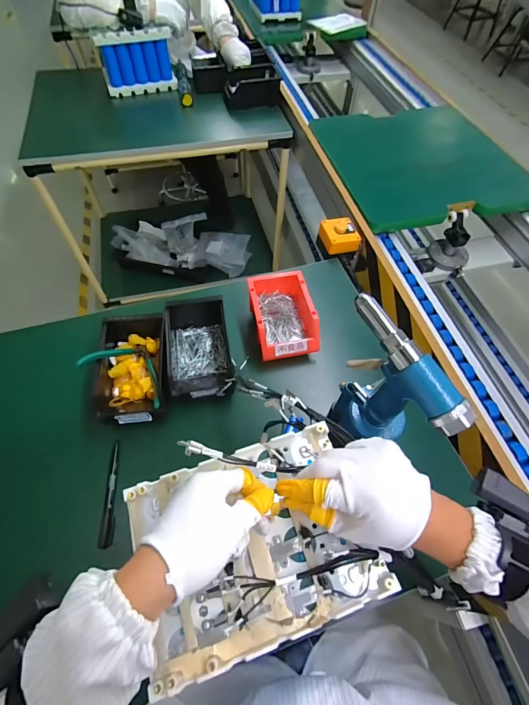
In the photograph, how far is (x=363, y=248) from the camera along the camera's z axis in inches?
32.26

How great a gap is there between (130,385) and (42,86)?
1.269 m

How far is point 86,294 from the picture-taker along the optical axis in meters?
1.770

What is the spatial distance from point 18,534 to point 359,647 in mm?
569

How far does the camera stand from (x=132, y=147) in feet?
3.726

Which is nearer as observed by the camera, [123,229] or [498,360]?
[498,360]

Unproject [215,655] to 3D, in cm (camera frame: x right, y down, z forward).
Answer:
(-4.3, 26.6, 29.5)

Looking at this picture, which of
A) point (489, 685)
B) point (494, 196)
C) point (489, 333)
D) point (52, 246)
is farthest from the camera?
point (52, 246)

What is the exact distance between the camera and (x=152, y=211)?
6.806ft

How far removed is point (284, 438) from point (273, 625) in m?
0.173

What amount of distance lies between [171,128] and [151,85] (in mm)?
226

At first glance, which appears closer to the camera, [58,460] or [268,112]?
[58,460]

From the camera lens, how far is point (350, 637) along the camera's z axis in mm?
423

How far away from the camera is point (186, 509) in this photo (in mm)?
279

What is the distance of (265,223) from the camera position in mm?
1960

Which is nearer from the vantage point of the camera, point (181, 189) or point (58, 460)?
point (58, 460)

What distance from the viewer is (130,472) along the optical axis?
52.2 cm

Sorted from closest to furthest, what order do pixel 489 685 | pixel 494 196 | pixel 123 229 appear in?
1. pixel 489 685
2. pixel 494 196
3. pixel 123 229

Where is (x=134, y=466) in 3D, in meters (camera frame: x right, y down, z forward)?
(-0.203, 0.178, 0.525)

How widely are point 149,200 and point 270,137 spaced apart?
1371 millimetres

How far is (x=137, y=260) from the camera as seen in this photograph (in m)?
1.577

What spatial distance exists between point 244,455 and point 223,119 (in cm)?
123.9

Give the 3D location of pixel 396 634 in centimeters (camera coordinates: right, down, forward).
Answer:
(18.0, 38.6, 46.0)
